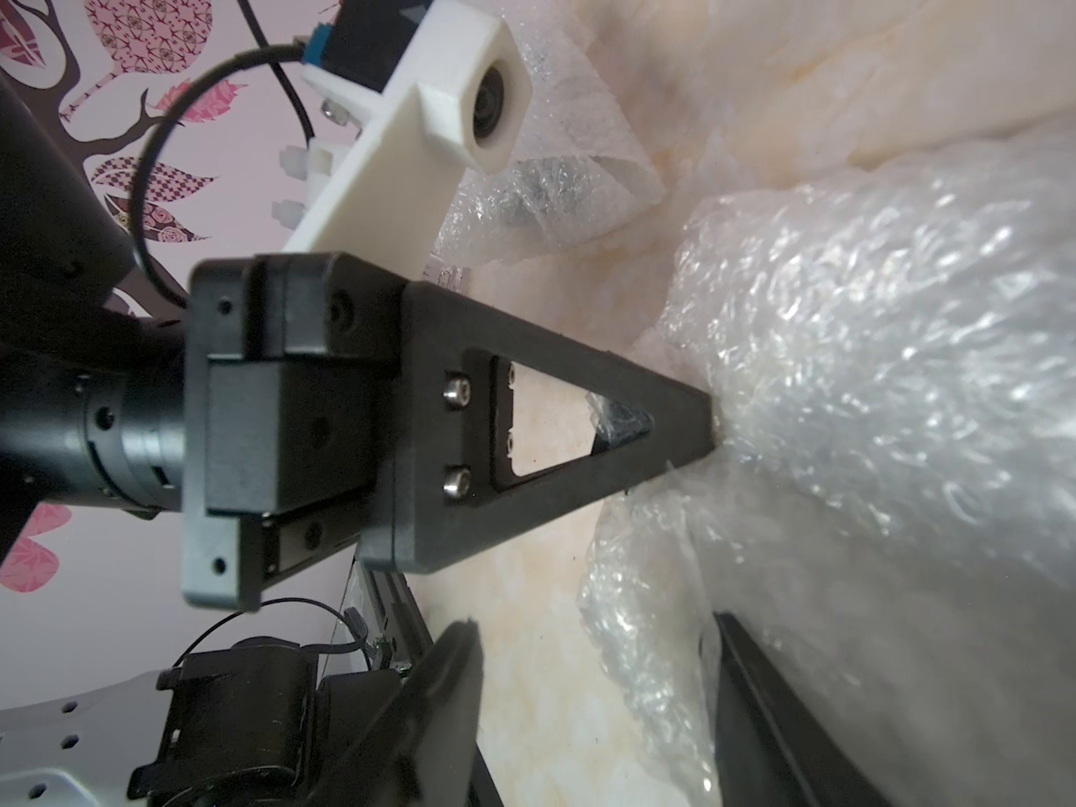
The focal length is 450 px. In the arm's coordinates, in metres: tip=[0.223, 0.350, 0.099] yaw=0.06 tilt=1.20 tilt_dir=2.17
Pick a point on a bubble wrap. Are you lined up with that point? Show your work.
Bubble wrap: pixel (964, 329)
Spot straight below the gripper: (665, 647)
Gap right in the image ≈ 0.075 m
Gap up in the image ≈ 0.040 m
Image right, in the arm's axes = (cos(yaw), sin(yaw)) = (cos(0.06), sin(0.06)) = (0.998, 0.060)
Image up, in the arm's axes = (-sin(yaw), cos(yaw)) = (-0.060, 0.998)
Move = gap right · image right + gap up · image up = 0.075 · (0.998, 0.060) + 0.040 · (-0.060, 0.998) = (0.072, 0.044) m
New position = tip + move = (0.223, 0.350) + (0.072, 0.044) = (0.295, 0.394) m
Length of the move = √(0.072² + 0.044²) = 0.084 m
Lined up (within 0.02 m)? 0.084 ≥ 0.02, so no
